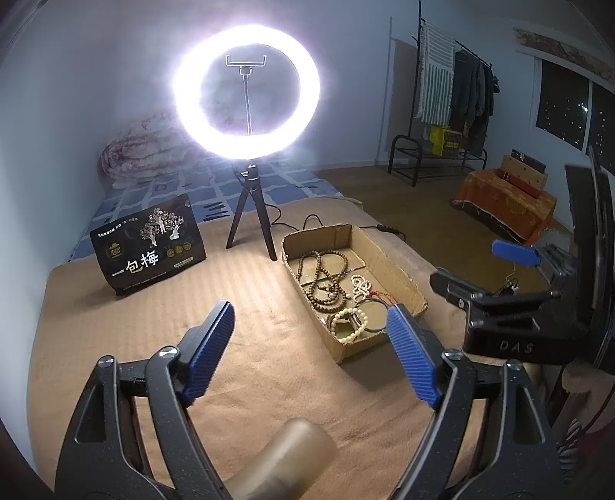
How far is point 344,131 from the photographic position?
1.899 meters

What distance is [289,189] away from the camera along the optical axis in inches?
33.37

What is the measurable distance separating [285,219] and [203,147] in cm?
32.4

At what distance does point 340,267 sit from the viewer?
1.587ft

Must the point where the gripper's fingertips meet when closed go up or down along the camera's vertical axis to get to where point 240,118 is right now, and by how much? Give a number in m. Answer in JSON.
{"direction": "up", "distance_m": 0.262}

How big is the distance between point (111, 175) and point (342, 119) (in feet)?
5.781

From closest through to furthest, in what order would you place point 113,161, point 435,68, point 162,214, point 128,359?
point 128,359 → point 162,214 → point 113,161 → point 435,68

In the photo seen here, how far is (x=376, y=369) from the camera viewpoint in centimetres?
30.8

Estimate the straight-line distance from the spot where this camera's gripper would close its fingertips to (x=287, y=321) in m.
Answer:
0.270

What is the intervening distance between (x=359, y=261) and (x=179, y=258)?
385mm

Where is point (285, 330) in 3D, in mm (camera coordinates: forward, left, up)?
(365, 38, -142)

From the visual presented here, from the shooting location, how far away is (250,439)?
0.215 m

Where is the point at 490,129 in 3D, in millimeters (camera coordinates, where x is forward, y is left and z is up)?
(2044, -2278, 1408)

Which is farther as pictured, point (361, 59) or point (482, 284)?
point (361, 59)

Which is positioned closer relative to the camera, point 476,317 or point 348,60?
point 476,317

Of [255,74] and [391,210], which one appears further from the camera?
[391,210]

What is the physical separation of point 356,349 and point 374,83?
7.108 feet

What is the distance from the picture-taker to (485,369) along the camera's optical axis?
6.4cm

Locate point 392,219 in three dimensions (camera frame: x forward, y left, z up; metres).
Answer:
(1.368, -0.508, 0.138)

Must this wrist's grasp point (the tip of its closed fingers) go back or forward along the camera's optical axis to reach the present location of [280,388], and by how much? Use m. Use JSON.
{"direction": "forward", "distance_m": 0.151}

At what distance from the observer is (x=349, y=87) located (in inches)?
65.44

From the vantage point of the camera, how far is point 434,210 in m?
1.487

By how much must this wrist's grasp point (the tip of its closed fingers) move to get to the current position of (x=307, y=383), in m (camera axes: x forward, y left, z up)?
(0.160, 0.001, -0.163)

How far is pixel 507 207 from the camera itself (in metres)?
1.140

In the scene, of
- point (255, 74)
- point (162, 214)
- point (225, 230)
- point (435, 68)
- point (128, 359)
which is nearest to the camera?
point (128, 359)

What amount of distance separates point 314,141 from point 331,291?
66.60 inches

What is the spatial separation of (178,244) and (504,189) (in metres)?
1.803
